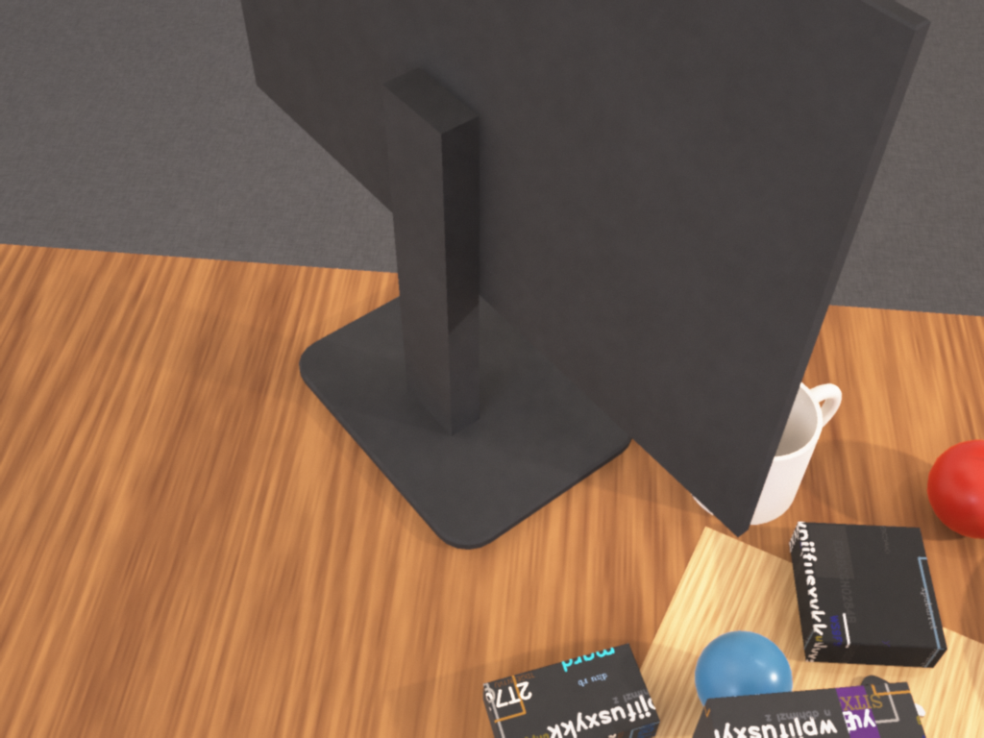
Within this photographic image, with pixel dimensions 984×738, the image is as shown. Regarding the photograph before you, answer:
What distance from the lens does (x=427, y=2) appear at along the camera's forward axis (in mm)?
575

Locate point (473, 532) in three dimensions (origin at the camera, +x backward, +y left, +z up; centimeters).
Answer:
(-73.4, 1.3, -11.0)

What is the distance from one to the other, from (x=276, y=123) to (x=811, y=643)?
1.868 metres

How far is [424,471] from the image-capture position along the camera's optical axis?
2.509ft

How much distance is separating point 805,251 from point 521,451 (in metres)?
0.372

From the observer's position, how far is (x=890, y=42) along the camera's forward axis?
355 mm

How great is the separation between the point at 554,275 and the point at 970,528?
33.7cm

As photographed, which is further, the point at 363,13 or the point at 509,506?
the point at 509,506

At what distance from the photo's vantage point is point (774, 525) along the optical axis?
2.463 feet

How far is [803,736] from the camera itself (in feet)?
1.543

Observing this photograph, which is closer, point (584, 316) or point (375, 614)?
point (584, 316)

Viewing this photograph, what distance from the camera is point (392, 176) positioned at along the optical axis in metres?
0.651

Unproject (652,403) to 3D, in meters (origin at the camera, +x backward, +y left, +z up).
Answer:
(-0.588, -0.086, -0.018)

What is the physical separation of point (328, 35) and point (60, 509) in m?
0.369

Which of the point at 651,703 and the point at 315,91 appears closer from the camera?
the point at 651,703

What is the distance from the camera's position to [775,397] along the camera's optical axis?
49.7 cm

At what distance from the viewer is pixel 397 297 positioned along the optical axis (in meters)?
0.871
